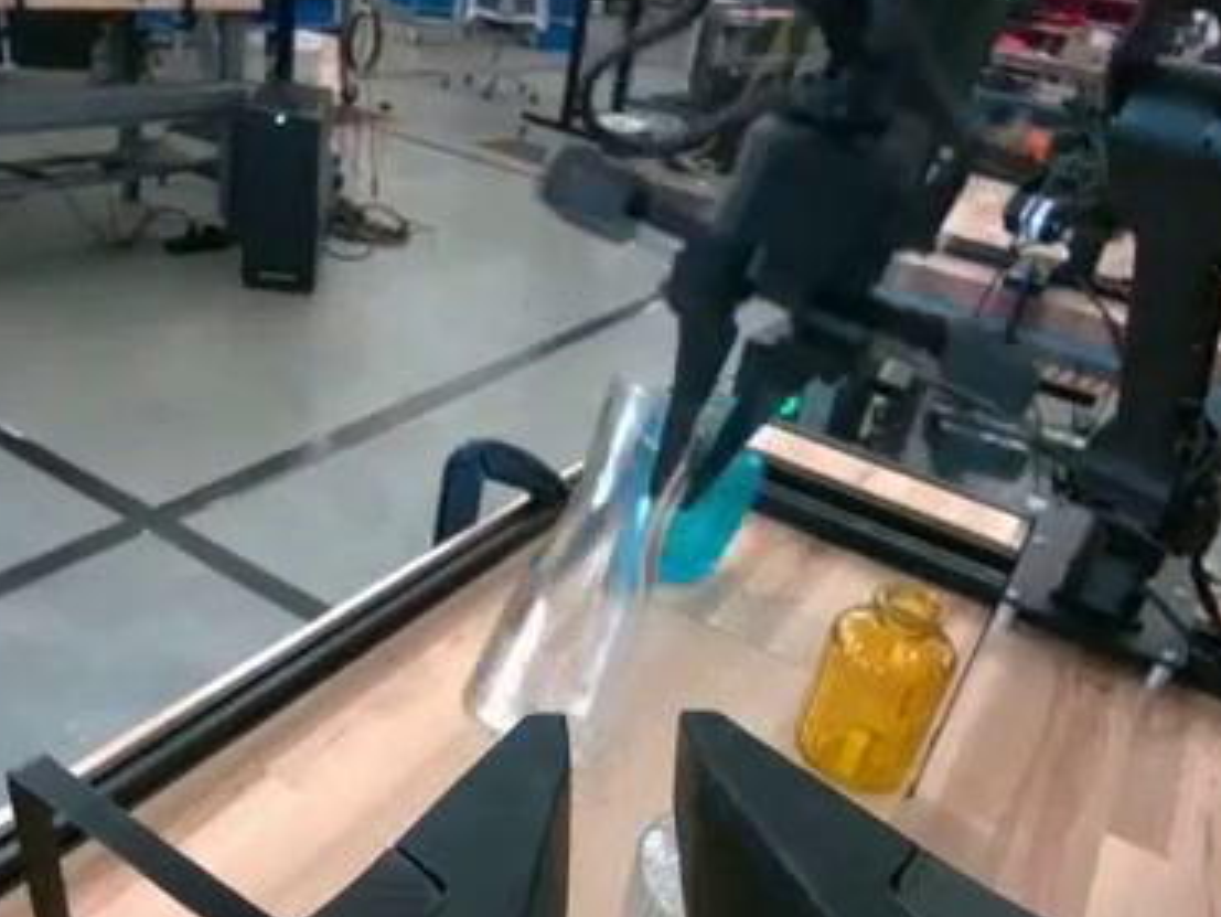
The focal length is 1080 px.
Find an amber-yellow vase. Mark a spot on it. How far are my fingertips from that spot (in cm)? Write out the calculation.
Where the fingertips would meet: pixel (635, 765), depth ≈ 11.0 cm
Amber-yellow vase: pixel (885, 673), depth ≈ 51.4 cm
Forward = object depth − fingertip depth = 51.4 − 11.0 = 40.4 cm
Right of the fingertips ≈ 15.7 cm
Down from the fingertips ≈ 2.7 cm
Total distance = √(forward² + right² + down²) = √(40.4² + 15.7² + 2.7²) = 43.4 cm
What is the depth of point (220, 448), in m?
2.70
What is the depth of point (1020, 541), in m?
0.86
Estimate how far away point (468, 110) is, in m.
6.29
